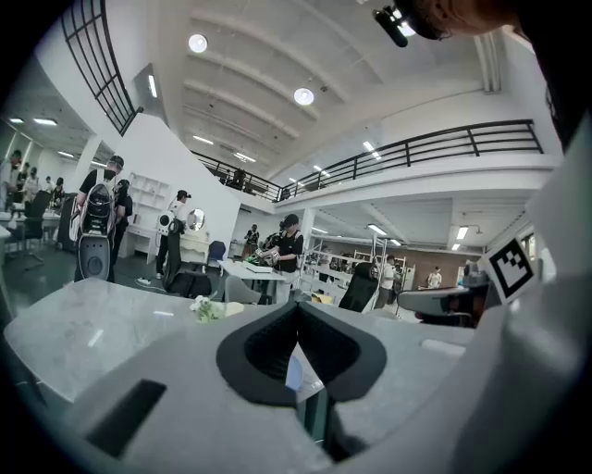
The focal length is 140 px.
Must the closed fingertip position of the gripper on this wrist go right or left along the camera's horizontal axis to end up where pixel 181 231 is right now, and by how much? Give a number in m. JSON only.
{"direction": "left", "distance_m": 1.405}

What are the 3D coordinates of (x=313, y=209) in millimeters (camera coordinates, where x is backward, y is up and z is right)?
(-4018, 637, 529)

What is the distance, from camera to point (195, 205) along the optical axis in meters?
3.09

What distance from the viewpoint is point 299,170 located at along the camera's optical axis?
23.821 ft

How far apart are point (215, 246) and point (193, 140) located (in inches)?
268.65

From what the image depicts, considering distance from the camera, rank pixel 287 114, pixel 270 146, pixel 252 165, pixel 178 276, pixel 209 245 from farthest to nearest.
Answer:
pixel 252 165 → pixel 270 146 → pixel 287 114 → pixel 209 245 → pixel 178 276

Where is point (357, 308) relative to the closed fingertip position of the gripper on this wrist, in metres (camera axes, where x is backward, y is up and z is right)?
(-1.082, -0.703, 0.602)

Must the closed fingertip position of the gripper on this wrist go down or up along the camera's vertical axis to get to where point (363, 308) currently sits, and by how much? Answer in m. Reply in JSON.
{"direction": "down", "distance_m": 0.667}

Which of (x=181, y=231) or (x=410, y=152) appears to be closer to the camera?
(x=181, y=231)

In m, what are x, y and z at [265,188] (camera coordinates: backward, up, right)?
(-6.118, 1.962, -1.364)

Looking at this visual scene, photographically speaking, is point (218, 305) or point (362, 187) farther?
point (362, 187)

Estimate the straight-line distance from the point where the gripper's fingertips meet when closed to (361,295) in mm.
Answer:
1453

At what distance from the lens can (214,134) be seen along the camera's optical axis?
5840 millimetres

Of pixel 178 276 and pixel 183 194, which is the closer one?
pixel 178 276

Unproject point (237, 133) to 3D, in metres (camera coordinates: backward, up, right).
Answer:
(-5.833, 4.881, -2.880)

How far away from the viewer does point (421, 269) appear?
462.9cm

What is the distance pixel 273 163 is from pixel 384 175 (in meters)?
6.91

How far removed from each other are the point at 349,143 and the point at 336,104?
1635 millimetres

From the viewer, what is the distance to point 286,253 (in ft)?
6.73

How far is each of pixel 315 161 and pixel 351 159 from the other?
340.0 centimetres

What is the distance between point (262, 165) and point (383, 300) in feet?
30.00

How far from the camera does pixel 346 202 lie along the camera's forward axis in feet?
9.88

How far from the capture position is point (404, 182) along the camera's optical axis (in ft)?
6.57

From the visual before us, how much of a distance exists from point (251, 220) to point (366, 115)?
5753mm

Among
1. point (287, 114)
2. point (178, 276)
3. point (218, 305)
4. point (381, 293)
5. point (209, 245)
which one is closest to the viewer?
point (218, 305)

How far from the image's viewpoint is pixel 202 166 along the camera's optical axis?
10.296 feet

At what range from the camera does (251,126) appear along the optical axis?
5.35 m
